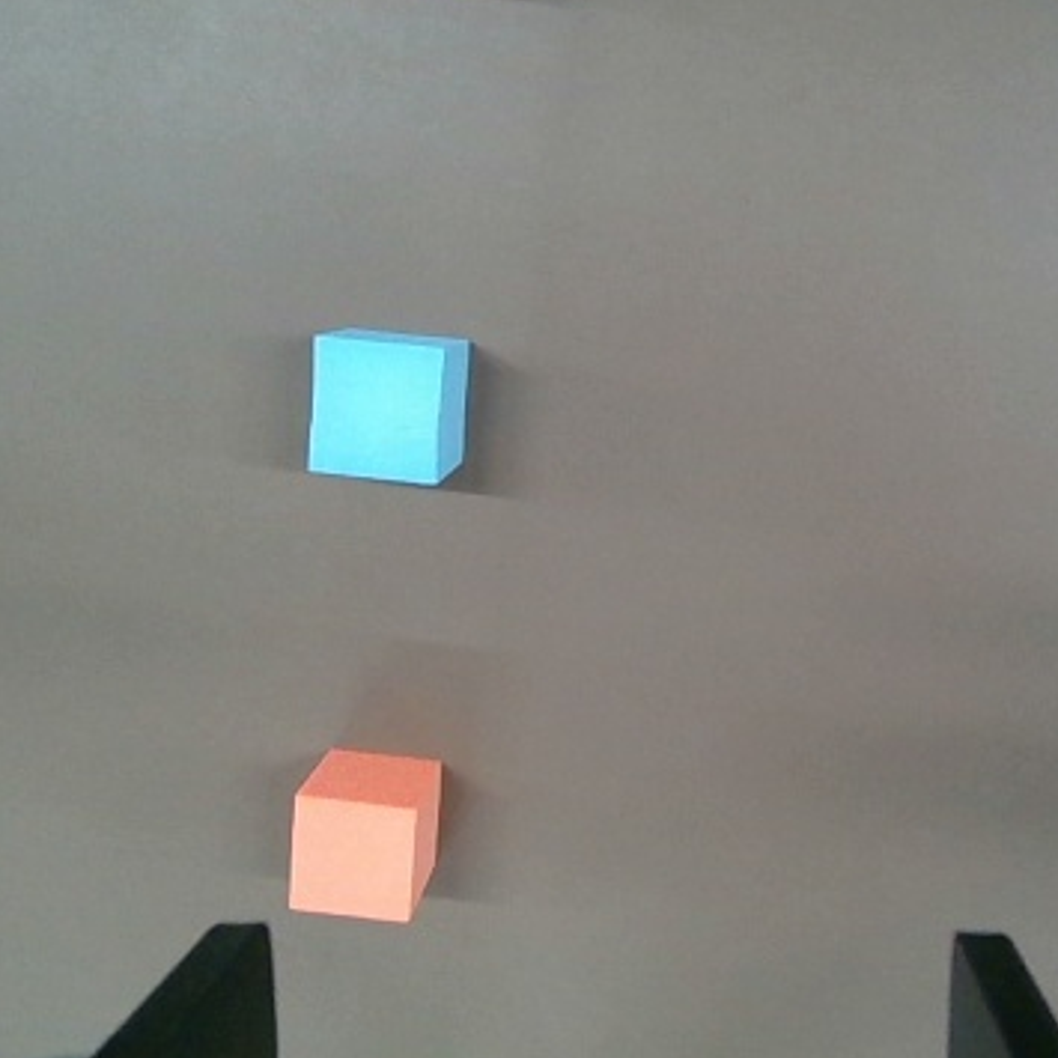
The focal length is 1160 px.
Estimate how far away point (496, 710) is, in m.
0.611
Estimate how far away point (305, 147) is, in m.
0.546
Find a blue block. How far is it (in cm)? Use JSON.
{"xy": [388, 391], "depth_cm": 51.0}
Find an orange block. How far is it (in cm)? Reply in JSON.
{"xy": [365, 803], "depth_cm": 56.4}
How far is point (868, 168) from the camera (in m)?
0.551
